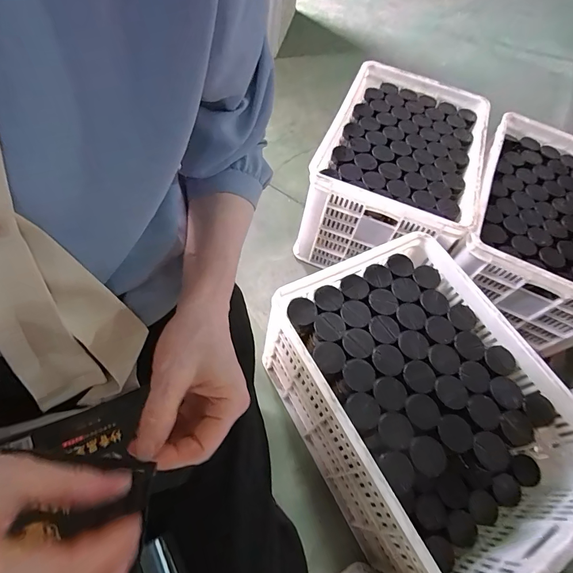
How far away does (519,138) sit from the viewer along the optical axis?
3.659ft

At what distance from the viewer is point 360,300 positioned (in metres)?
0.76

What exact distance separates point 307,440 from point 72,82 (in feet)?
2.79

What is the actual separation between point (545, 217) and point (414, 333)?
55.5 centimetres

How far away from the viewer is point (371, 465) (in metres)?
0.56

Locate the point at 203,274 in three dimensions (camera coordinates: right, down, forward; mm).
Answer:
(-73, -11, 314)

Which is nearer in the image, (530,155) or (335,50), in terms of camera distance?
(530,155)

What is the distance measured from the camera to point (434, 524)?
27.20 inches

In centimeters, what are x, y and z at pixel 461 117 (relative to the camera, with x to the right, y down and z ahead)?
(56.1, -54.3, 114.9)

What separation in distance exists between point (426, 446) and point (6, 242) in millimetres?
655

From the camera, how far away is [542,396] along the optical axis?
69.7 cm

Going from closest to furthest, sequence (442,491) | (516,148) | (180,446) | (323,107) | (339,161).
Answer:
(180,446)
(442,491)
(339,161)
(516,148)
(323,107)

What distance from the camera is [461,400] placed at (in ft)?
2.21

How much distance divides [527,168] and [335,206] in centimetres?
59.3

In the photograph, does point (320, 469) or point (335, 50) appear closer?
point (320, 469)

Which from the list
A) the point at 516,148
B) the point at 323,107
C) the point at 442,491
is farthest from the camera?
the point at 323,107

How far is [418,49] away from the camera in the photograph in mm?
2054

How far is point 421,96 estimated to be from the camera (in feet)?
3.82

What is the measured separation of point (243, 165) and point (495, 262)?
705 mm

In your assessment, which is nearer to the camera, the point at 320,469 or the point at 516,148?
the point at 320,469

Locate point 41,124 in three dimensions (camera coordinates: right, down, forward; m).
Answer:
(-0.137, -0.091, 0.200)

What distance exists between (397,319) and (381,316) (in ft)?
0.12

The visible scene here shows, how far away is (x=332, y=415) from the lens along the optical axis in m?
0.64
